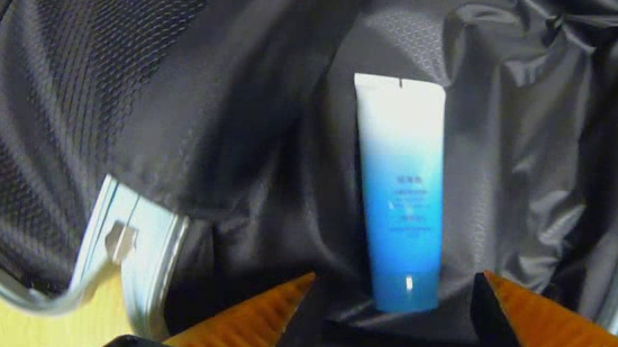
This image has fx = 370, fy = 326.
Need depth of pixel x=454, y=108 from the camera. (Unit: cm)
17.6 centimetres

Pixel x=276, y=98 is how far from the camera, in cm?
13.6 centimetres

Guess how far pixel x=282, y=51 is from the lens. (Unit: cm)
12.2 centimetres

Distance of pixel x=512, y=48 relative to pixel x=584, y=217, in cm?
13.0 centimetres

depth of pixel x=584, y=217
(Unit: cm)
16.7 centimetres

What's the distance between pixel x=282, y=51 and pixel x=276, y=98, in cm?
2.2 centimetres

